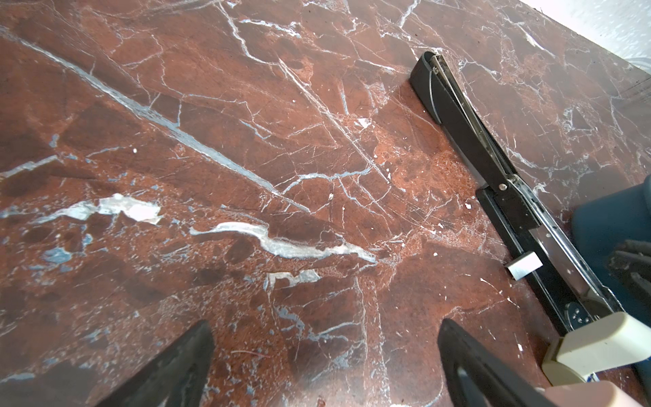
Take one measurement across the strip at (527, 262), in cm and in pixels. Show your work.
True size ≈ 2.8 cm
Edges: (511, 273), (537, 256)
Size in the image = √((537 − 511)² + (273 − 256)²) = 31 px
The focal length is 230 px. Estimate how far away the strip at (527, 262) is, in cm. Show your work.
Distance = focal length × true size ÷ size in the image = 230 × 2.8 ÷ 31 = 20.8 cm
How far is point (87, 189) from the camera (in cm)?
13.2
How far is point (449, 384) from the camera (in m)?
0.087
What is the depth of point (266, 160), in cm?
17.1
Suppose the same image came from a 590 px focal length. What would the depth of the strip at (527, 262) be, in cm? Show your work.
Distance = focal length × true size ÷ size in the image = 590 × 2.8 ÷ 31 = 53.3 cm
